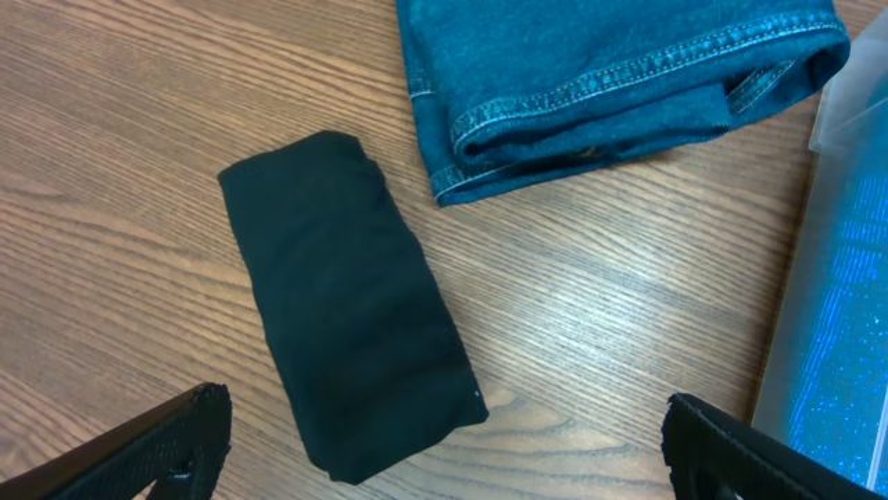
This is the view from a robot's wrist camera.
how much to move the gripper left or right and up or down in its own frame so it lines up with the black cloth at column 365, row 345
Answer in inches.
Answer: Move 1.6 in to the left and 3.1 in down.
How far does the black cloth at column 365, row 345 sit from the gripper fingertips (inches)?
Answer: I'd put it at 5.9 in.
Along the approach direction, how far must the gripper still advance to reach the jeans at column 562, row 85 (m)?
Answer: 0.160 m.
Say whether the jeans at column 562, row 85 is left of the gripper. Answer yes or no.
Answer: No
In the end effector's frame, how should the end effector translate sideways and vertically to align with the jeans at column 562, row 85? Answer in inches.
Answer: To line the gripper up with the jeans at column 562, row 85 in its own frame, it should move 2.2 in to the right and 1.9 in up.
